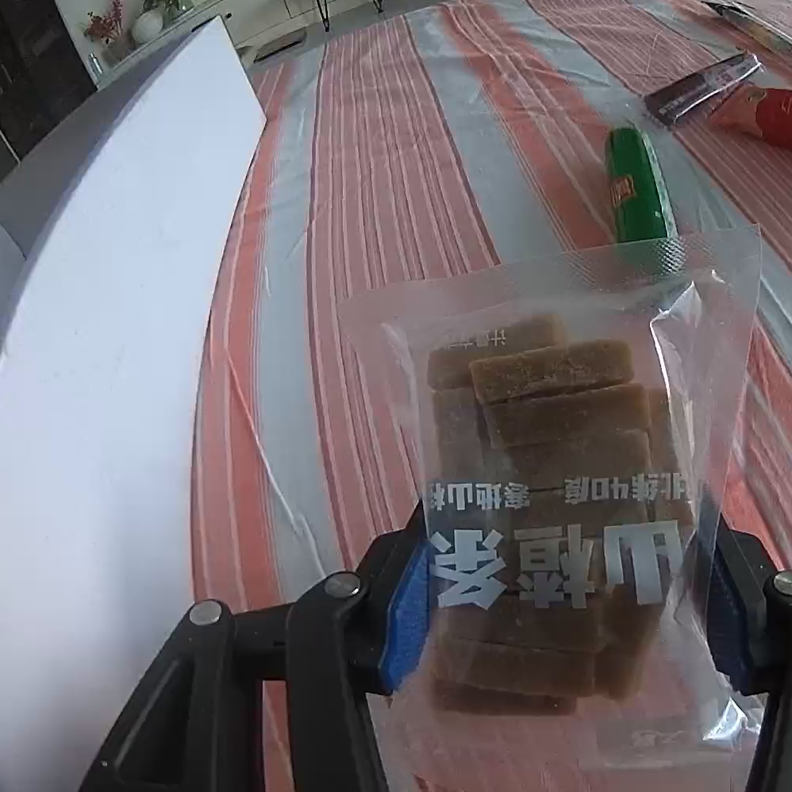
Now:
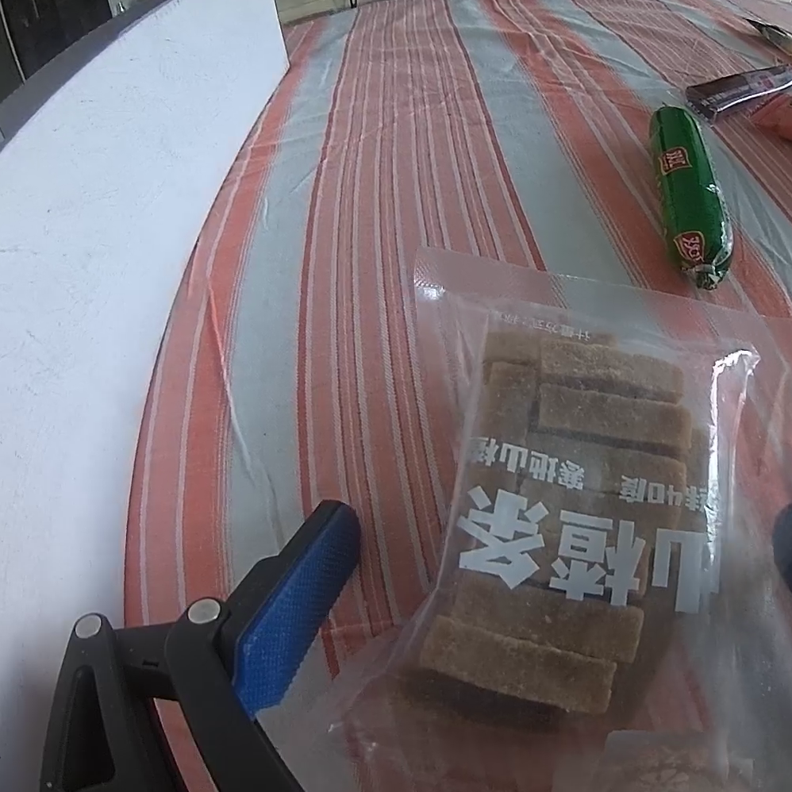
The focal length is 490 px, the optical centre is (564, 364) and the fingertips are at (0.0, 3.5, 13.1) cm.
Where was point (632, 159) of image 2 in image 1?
[595, 185]
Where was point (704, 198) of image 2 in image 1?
[653, 225]
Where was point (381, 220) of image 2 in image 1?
[371, 277]
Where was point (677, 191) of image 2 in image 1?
[628, 221]
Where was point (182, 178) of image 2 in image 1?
[182, 257]
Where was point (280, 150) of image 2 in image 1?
[270, 214]
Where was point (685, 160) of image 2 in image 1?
[631, 189]
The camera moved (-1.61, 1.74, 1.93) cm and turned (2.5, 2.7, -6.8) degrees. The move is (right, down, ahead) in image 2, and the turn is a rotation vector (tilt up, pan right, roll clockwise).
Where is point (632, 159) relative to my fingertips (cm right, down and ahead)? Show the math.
In image 1: (595, 185)
Lens distortion: too large to triangulate
Depth by eye: about 19.9 cm
Right of the camera: about 2.9 cm
Down from the camera: about -8.9 cm
Offset = (right, down, depth) - fingertips = (2.9, -8.9, 19.9) - (0.0, 3.5, 13.1) = (2.9, -12.4, 6.8) cm
Between the fingers? no
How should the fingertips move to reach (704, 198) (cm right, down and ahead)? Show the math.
In image 1: (653, 225)
Lens distortion: too large to triangulate
Depth by eye: about 15.4 cm
Right of the camera: about 4.7 cm
Down from the camera: about -5.6 cm
Offset = (right, down, depth) - fingertips = (4.7, -5.6, 15.4) - (0.0, 3.5, 13.1) = (4.7, -9.1, 2.3) cm
Between the fingers? no
